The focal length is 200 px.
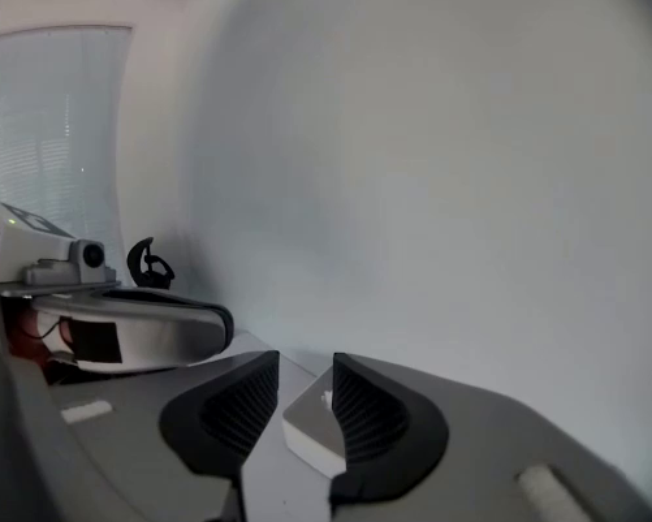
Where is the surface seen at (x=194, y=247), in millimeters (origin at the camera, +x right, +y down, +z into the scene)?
(-544, -53, 710)

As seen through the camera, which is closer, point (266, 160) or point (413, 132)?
point (413, 132)

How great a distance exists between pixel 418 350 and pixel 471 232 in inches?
6.16

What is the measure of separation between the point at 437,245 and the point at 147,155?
1275 millimetres

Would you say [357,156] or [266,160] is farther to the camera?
[266,160]

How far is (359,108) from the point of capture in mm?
203

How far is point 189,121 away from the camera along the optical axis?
1.769ft

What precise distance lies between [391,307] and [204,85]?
789 millimetres

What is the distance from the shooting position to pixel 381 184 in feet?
0.706

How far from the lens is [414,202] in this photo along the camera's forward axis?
0.199m

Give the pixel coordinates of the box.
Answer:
(307, 431)

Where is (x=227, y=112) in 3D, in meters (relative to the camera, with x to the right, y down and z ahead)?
(-0.234, -0.366, 0.374)

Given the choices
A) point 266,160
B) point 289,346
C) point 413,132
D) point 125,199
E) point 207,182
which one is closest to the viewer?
point 413,132

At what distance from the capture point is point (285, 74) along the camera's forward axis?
24.9 centimetres

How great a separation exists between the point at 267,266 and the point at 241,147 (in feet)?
0.875

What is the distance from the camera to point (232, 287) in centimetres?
53.7

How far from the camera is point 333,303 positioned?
304 mm

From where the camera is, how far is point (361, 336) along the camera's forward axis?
0.286m
